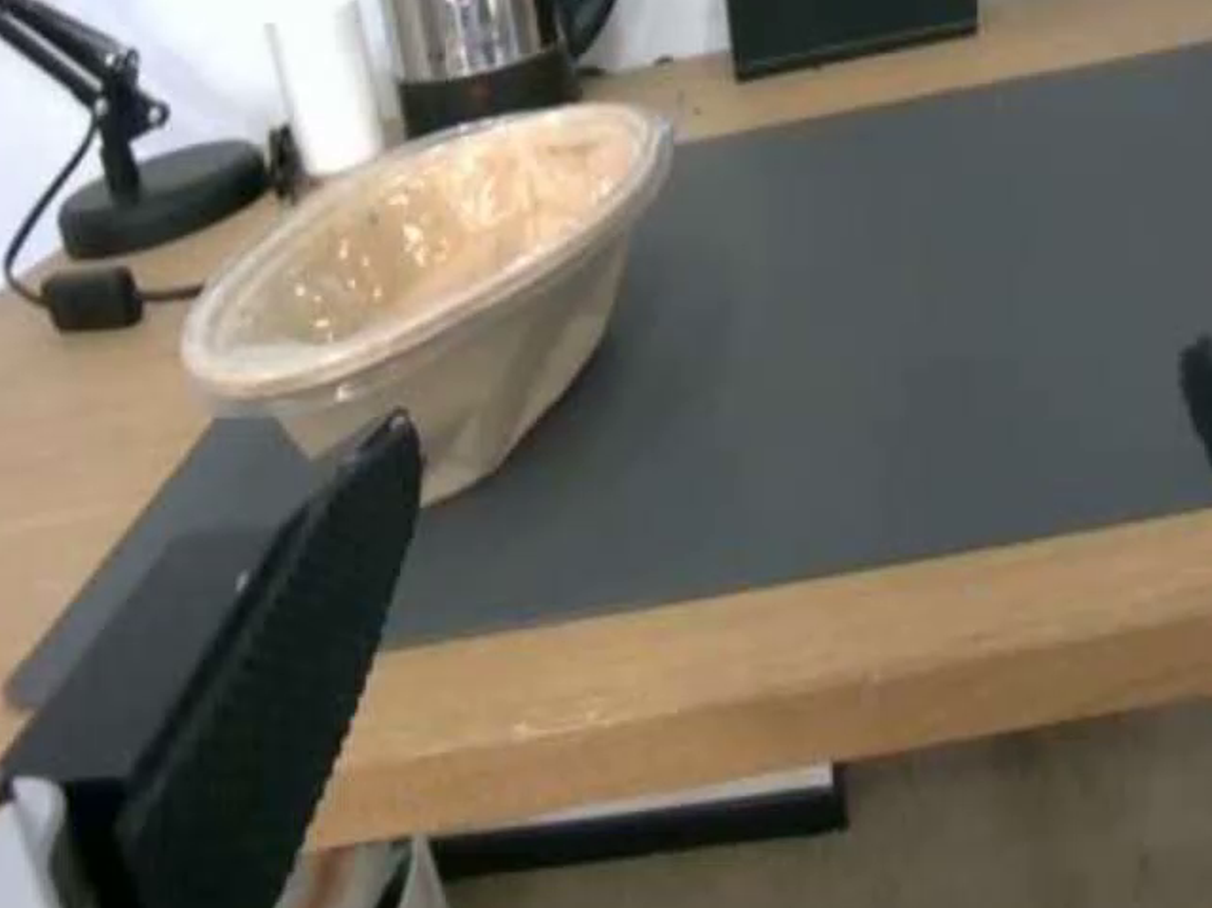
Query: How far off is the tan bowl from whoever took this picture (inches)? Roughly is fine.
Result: 11 inches.
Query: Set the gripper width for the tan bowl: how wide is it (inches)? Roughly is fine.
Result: 5 inches.
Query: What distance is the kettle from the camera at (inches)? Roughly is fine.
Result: 28 inches.
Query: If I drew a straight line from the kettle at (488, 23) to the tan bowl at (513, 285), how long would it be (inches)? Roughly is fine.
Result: 19 inches.
